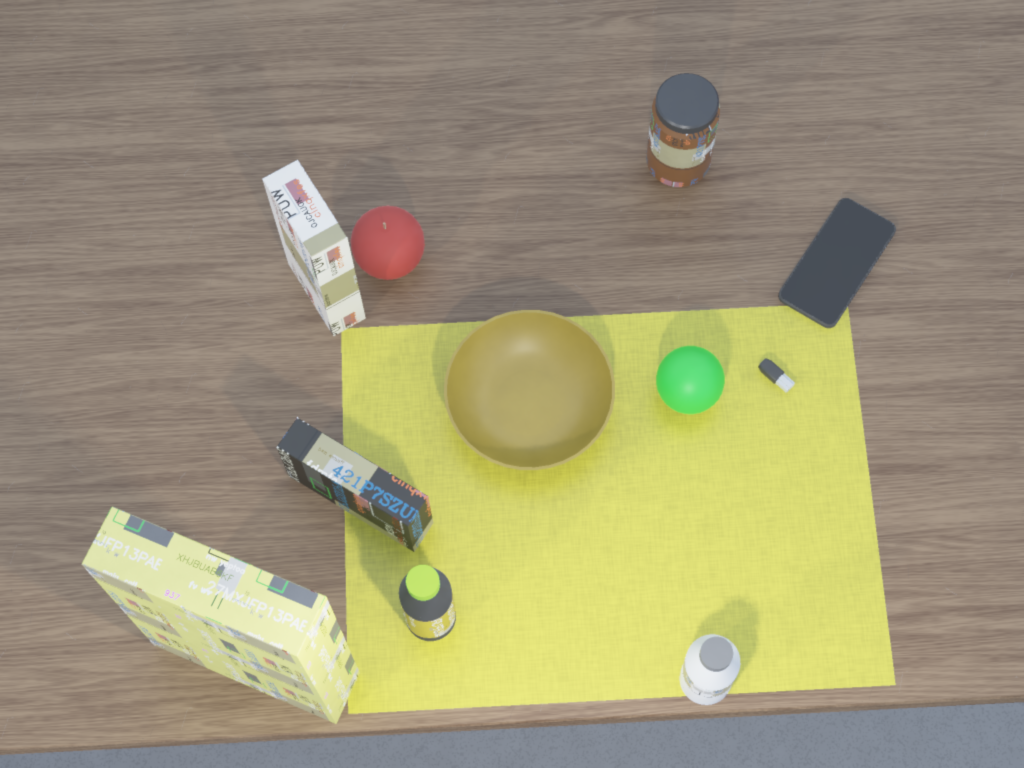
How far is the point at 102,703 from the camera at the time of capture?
1.76m

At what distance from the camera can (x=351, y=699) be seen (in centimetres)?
175.6

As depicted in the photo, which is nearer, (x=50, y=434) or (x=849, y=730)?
(x=50, y=434)

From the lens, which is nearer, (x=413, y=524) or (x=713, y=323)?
(x=413, y=524)

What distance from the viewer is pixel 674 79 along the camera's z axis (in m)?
1.84

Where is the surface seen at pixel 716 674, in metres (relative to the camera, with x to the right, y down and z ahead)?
(0.187, 0.265, 1.660)

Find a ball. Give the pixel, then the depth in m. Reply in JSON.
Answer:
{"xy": [690, 379], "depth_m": 1.796}

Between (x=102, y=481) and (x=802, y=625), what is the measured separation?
0.71 meters

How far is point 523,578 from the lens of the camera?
1.80 m

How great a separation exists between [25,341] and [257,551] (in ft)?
1.11

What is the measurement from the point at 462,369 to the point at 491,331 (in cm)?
4.9

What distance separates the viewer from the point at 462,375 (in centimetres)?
184.7

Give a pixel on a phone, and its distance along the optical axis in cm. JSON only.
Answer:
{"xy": [837, 263], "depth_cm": 190.3}

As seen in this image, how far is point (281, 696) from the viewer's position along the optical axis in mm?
1730

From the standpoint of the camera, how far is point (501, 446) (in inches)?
72.14

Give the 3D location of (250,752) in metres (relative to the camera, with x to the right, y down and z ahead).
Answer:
(-0.372, 0.525, 2.591)

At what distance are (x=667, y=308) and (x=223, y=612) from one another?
635 millimetres

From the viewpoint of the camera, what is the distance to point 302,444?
175.1cm
